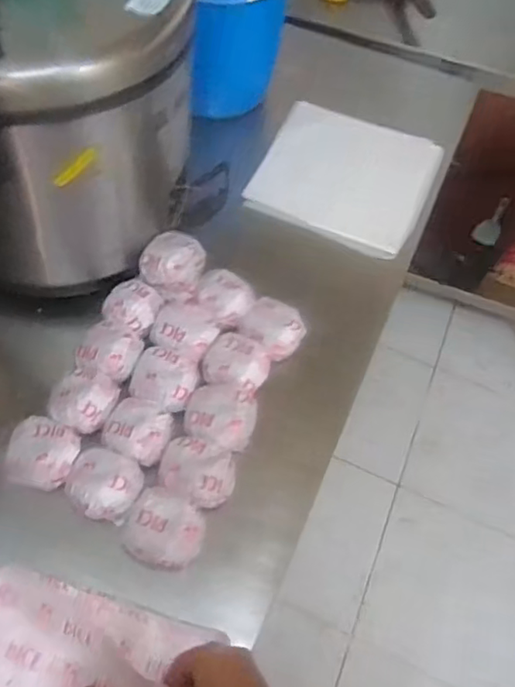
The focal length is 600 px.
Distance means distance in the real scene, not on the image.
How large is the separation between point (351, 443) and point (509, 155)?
983 millimetres

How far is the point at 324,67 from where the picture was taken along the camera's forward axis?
48.98 inches

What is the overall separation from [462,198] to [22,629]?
1.822 m

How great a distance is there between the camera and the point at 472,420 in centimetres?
176.9

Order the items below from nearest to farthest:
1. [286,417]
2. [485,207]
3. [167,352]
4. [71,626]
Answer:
[71,626] → [167,352] → [286,417] → [485,207]

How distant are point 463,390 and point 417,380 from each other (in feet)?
0.420

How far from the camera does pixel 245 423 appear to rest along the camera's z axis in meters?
0.696

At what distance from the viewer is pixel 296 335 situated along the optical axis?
780mm

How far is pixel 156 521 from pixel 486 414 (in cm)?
137.8

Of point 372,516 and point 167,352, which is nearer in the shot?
point 167,352

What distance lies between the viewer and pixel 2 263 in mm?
783

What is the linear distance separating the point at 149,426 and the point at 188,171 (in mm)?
542

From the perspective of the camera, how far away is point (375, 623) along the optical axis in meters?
1.475

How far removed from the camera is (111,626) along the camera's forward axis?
596mm

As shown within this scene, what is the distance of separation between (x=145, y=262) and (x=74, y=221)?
0.349 feet

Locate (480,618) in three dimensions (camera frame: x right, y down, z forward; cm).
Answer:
(55.4, 69.1, 156.7)

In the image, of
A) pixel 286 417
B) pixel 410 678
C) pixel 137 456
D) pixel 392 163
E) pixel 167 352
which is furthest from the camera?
pixel 410 678

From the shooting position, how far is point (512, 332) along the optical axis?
6.222 feet

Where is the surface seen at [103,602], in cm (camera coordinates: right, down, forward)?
(-16.3, 27.3, 62.0)

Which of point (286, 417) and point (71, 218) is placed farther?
point (286, 417)

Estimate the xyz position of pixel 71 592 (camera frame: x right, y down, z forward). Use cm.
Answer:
(-19.7, 26.3, 62.0)

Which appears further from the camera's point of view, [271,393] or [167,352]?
[271,393]

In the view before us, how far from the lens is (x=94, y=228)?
0.773 meters
